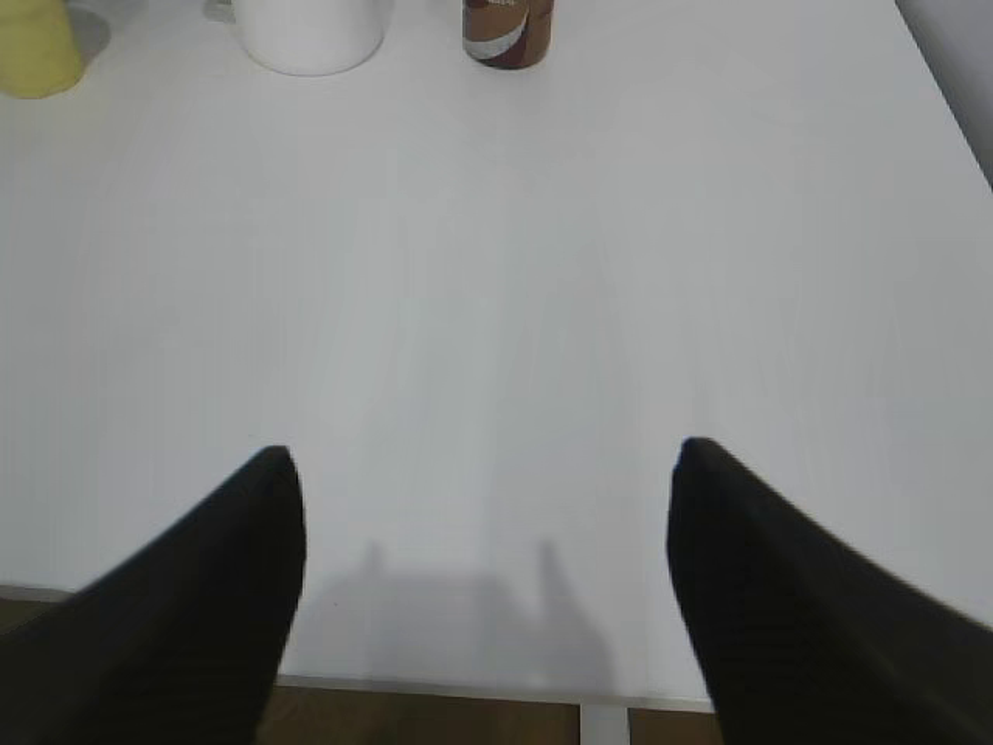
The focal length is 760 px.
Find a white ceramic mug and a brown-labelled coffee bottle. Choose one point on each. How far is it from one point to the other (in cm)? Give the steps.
White ceramic mug: pixel (311, 34), depth: about 43.4 cm
Brown-labelled coffee bottle: pixel (506, 30), depth: about 44.6 cm
Offset in the image plane: about 11.1 cm
Depth offset = 44.6 - 43.4 = 1.2 cm
Total distance = sqrt(offset in the image plane^2 + depth offset^2) = sqrt(11.1^2 + 1.2^2) = 11.2 cm
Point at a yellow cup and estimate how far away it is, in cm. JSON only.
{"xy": [34, 47], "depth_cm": 40.9}
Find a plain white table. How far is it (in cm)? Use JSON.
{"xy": [512, 294], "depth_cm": 36.2}
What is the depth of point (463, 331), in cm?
34.9
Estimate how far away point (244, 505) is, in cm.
9.5
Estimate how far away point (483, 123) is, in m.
0.432
